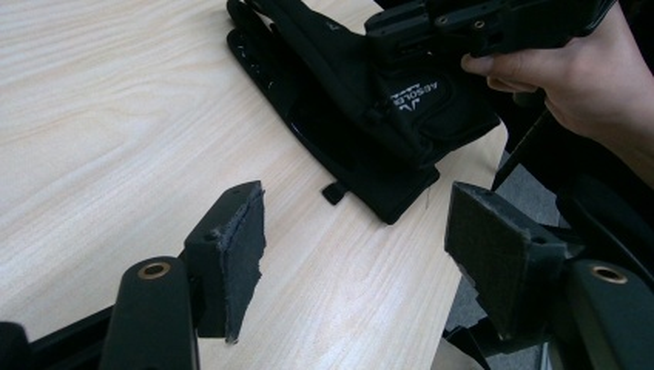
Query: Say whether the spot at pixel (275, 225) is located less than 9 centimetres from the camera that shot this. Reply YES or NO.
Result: NO.
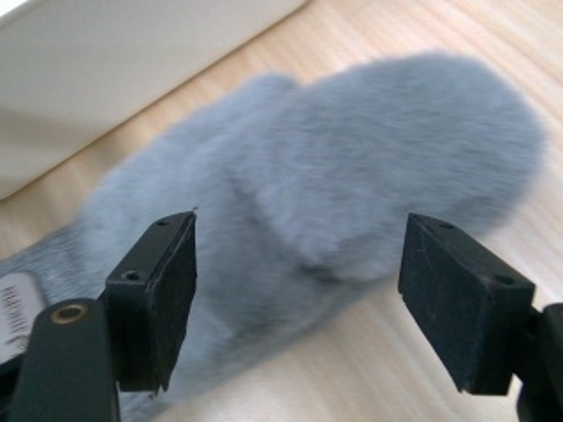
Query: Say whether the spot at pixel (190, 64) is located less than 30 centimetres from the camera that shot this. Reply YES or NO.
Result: YES.
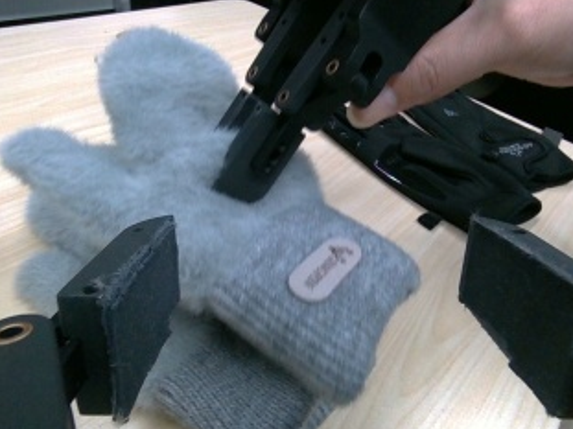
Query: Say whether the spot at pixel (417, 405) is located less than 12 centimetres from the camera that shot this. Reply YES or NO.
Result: NO.
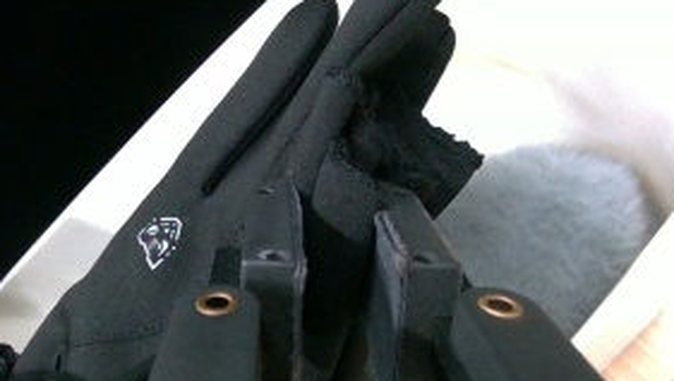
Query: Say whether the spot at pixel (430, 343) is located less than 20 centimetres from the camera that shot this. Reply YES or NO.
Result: YES.
